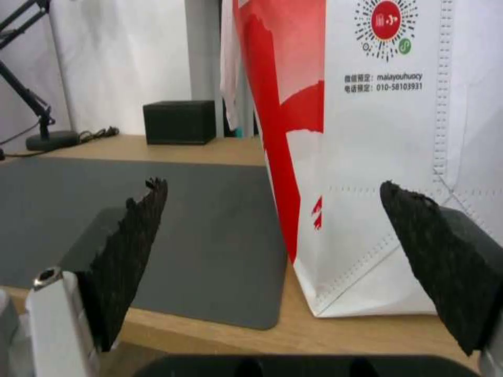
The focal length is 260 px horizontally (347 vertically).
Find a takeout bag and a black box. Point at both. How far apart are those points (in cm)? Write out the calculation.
Takeout bag: pixel (374, 92), depth ≈ 21.3 cm
Black box: pixel (173, 122), depth ≈ 79.5 cm
Offset in the image plane ≈ 36.3 cm
Depth offset = 79.5 - 21.3 = 58.2 cm
Total distance = √(offset in the image plane² + depth offset²) = √(36.3² + 58.2²) = 68.6 cm
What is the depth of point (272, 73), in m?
0.234
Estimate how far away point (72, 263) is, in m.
0.076
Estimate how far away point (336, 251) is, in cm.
24.4
